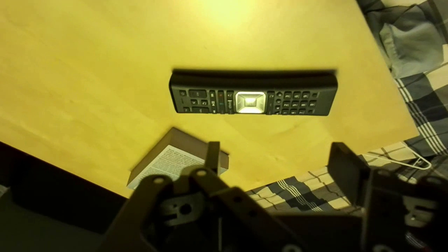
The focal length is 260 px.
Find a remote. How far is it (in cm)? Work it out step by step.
Position in the image: (209, 92)
Endpoints: (170, 92), (335, 93)
Size in the image = sqrt((335 - 170)^2 + (93 - 92)^2) = 165 px
Real size ≈ 18.2 cm
Distance = focal length * real size / size in the image = 260 * 18.2 / 165 = 28.7 cm
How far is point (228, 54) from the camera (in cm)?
27.6
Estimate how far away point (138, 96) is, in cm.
33.1
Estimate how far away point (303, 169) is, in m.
0.43
